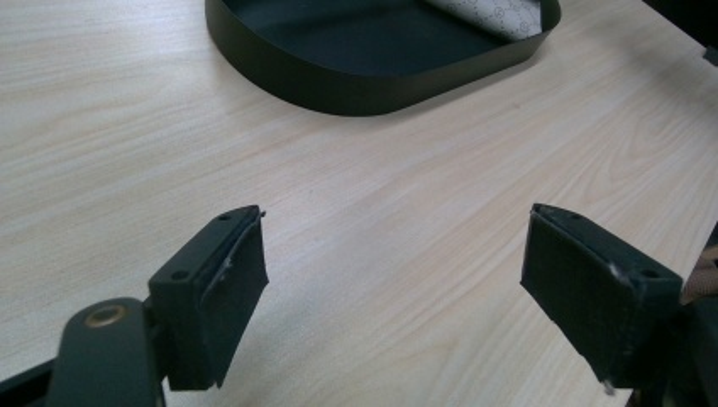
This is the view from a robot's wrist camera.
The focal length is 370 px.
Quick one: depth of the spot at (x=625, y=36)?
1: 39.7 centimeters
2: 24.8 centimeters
1
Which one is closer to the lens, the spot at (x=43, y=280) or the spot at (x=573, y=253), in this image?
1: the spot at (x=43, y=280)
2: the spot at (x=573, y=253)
2
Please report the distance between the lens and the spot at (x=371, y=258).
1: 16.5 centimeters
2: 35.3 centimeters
1
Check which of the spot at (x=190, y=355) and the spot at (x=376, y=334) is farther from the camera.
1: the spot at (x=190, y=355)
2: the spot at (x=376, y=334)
2
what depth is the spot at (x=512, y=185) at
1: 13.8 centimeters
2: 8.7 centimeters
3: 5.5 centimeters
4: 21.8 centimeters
4
